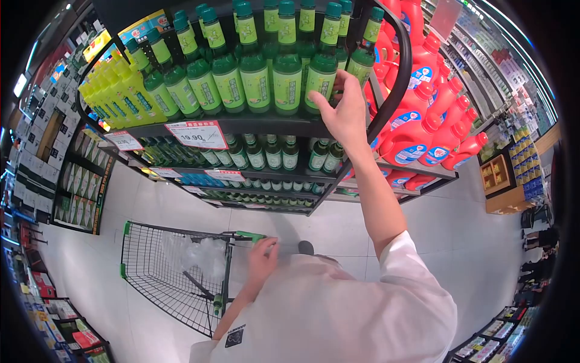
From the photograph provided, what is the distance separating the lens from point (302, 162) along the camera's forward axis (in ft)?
2.063

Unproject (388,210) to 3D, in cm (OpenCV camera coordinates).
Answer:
(19.6, 4.6, 30.3)

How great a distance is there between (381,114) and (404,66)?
0.368ft

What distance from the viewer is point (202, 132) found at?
0.384 metres

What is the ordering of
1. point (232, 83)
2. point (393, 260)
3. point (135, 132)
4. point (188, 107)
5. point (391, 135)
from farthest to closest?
point (391, 135)
point (135, 132)
point (188, 107)
point (232, 83)
point (393, 260)

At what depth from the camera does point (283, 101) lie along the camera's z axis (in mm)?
318

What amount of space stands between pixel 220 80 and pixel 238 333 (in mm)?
425

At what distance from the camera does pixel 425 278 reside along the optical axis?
0.614 feet

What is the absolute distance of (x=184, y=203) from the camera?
1.613 metres

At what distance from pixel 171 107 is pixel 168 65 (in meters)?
0.110

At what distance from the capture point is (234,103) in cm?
33.4

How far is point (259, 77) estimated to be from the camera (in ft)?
0.890

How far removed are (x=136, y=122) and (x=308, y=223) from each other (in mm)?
1381

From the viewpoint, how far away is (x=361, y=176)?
30.0 centimetres

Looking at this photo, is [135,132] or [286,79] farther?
[135,132]

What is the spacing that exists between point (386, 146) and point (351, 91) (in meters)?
0.524

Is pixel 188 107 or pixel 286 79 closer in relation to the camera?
pixel 286 79

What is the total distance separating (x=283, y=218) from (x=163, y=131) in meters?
1.203

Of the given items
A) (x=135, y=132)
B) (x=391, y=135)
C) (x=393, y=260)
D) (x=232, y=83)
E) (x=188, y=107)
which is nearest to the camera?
(x=393, y=260)

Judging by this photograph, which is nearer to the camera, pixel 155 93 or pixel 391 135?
pixel 155 93

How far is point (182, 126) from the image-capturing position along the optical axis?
0.359 meters

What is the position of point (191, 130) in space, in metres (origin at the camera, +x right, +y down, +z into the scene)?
(-0.210, -0.127, 0.377)

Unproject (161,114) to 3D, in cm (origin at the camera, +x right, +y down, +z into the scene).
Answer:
(-28.8, -16.9, 34.9)
